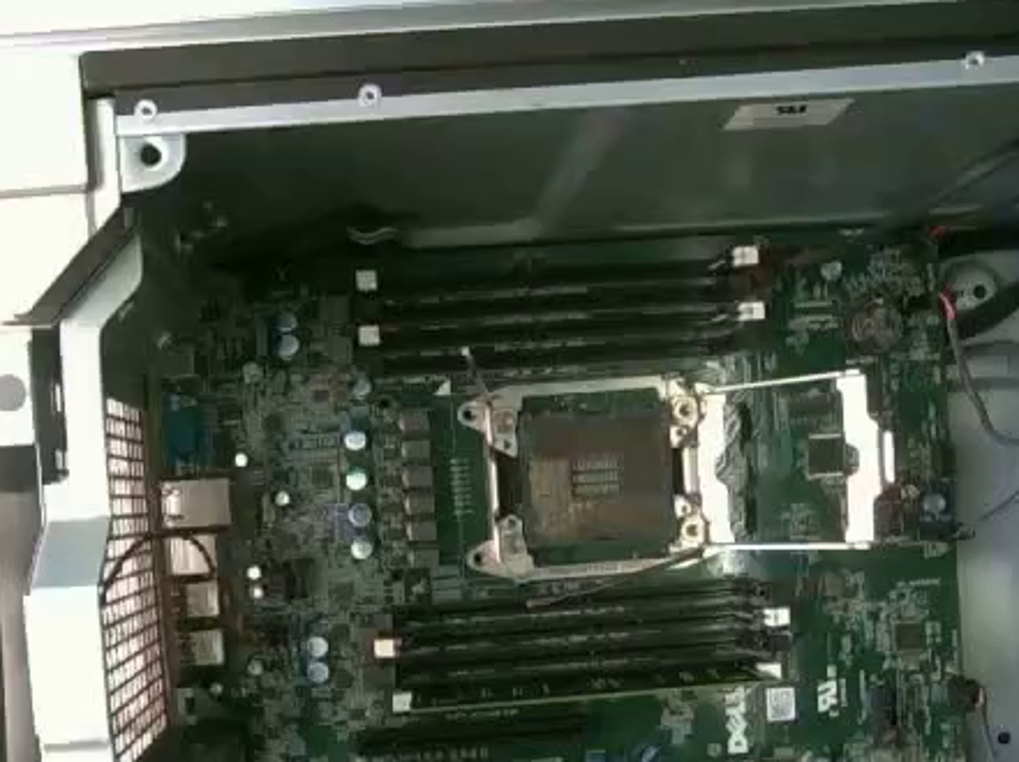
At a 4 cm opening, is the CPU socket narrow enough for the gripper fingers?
No
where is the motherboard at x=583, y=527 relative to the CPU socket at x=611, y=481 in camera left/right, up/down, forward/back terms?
Left by 1.1 cm / down by 1.8 cm / forward by 0.0 cm
